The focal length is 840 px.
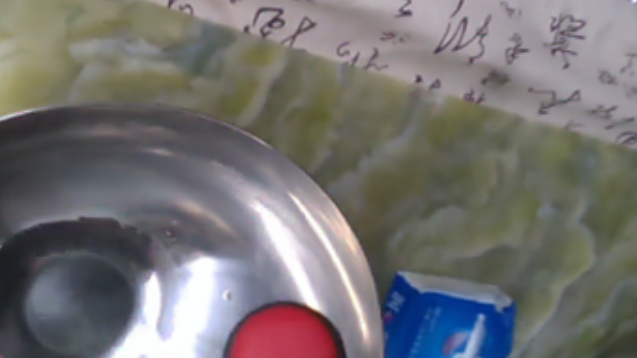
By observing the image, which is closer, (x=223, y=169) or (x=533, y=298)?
(x=223, y=169)

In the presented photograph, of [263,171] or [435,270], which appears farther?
[435,270]

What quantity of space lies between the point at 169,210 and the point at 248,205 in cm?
4.7

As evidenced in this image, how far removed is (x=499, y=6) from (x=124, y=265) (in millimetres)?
295

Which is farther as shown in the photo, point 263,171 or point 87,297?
point 87,297

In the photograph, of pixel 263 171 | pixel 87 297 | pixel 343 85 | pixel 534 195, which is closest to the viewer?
pixel 263 171

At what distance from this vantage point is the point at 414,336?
0.572 metres

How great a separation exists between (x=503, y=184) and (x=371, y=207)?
10.7 centimetres

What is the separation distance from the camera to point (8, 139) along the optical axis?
363mm

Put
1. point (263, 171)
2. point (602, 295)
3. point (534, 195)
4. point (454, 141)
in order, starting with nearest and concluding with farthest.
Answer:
point (263, 171) < point (454, 141) < point (534, 195) < point (602, 295)

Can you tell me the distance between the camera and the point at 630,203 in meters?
0.671

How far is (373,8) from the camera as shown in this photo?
515mm

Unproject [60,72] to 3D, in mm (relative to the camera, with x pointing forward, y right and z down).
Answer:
(476, -144, -59)

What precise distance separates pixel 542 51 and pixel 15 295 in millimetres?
376

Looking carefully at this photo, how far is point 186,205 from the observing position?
0.447 m

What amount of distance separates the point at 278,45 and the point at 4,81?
16.0 cm

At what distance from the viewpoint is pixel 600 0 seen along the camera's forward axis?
616 millimetres

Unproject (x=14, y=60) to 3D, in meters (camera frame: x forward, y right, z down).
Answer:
(0.465, -0.166, -0.064)

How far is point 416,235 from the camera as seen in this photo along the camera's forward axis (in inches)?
23.48

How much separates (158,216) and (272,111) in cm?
11.1

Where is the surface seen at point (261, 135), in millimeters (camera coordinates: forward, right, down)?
(531, -36, -27)

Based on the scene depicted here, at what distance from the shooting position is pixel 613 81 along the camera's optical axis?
627 mm

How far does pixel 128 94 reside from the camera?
19.43 inches
